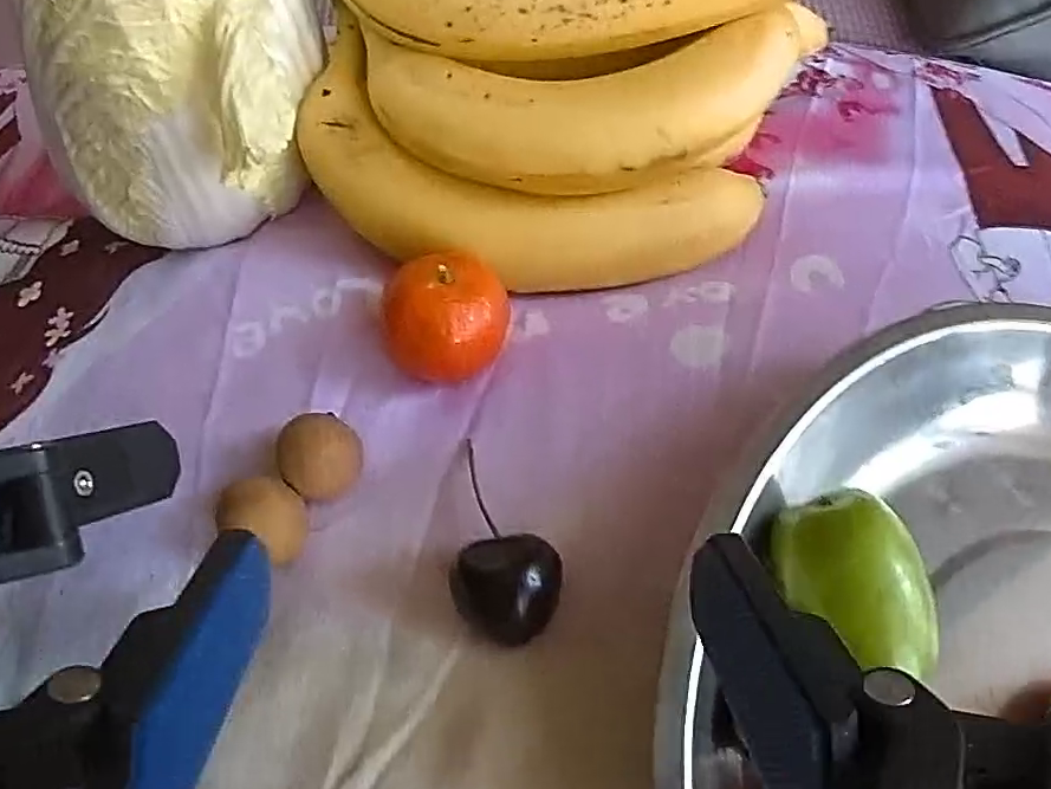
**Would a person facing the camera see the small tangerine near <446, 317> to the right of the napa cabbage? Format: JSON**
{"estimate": "no"}

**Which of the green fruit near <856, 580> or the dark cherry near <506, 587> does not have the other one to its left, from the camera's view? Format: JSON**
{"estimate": "the dark cherry"}

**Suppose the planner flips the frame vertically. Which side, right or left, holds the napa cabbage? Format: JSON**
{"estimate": "left"}

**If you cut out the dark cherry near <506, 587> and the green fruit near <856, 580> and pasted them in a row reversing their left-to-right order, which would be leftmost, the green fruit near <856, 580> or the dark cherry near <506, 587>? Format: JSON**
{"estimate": "the green fruit"}

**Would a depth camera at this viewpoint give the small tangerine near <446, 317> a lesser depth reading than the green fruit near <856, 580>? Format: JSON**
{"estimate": "no"}

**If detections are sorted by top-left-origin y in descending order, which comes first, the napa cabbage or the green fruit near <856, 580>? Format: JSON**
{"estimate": "the green fruit"}

